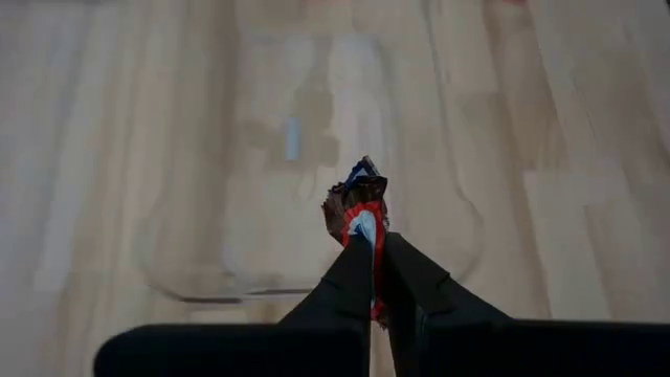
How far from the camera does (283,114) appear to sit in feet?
0.984

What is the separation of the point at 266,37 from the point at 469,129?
0.687 feet

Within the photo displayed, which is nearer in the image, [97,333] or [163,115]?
[97,333]

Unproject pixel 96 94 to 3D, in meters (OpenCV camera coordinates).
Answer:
(-0.215, -0.087, 0.299)

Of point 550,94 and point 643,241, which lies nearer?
point 643,241

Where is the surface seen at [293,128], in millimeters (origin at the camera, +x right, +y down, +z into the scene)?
(-38, -56, 296)

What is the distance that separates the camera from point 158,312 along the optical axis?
9.72 inches

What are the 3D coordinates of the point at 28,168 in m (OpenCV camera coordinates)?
(-0.255, -0.020, 0.277)

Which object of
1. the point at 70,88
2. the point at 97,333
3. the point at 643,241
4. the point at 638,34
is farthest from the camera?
the point at 638,34

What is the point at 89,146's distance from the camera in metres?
0.285

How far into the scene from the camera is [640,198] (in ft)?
0.945

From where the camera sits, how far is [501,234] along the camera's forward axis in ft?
0.899

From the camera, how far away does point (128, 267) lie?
0.839 ft

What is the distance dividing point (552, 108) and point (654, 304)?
7.05 inches

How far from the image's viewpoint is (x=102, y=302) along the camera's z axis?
0.813 ft

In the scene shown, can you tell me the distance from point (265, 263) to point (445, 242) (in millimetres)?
143

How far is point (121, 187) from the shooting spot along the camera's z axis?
274 millimetres

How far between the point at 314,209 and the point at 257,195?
49 mm

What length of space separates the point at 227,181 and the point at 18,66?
0.227m

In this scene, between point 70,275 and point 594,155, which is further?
point 594,155

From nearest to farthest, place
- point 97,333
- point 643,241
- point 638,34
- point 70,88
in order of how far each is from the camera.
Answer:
point 97,333 → point 643,241 → point 70,88 → point 638,34

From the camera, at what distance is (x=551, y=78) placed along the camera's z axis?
0.323 m

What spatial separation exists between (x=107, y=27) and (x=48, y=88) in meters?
0.078
